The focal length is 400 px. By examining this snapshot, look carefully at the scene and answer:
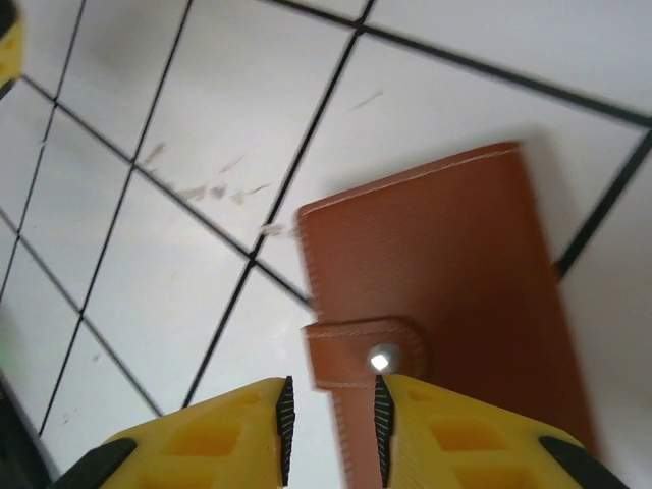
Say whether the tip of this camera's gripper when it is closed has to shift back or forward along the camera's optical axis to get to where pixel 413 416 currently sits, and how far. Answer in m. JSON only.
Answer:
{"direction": "back", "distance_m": 0.023}

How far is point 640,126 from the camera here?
0.104 metres

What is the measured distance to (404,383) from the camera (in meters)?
0.083

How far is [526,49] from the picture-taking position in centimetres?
11.8

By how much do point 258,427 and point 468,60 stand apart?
4.80 inches

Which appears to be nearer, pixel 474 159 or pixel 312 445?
pixel 474 159

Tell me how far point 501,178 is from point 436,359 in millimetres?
53

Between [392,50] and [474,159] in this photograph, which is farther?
[392,50]

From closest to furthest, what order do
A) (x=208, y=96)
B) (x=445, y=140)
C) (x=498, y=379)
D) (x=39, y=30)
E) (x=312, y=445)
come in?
1. (x=498, y=379)
2. (x=445, y=140)
3. (x=312, y=445)
4. (x=208, y=96)
5. (x=39, y=30)

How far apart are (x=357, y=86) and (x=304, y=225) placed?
5.6 cm

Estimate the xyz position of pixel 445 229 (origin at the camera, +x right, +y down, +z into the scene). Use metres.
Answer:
(0.034, -0.005, 0.114)

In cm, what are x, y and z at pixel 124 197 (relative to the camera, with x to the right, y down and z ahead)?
(-11.1, -2.9, 22.2)

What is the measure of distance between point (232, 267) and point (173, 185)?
5.7 centimetres

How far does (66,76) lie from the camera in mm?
257

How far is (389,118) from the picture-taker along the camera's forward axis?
0.463 feet

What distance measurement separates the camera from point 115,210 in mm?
227

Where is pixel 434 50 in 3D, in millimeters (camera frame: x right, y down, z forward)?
(36, -66, 133)

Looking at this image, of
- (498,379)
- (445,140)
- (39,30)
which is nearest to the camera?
(498,379)

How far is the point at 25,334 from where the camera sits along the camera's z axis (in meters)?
0.281

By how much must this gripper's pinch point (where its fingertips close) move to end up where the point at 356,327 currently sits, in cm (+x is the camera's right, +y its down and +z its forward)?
(0.8, -1.0, 3.4)

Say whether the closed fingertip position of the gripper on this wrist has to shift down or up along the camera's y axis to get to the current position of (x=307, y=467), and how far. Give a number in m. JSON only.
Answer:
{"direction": "down", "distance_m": 0.051}

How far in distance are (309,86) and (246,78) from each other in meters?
0.035

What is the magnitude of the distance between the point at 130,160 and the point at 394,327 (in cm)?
17.7

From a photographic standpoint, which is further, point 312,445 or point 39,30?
point 39,30

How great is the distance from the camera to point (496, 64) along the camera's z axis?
0.123 m

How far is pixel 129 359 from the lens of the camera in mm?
218

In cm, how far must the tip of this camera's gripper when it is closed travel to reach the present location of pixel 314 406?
6.8
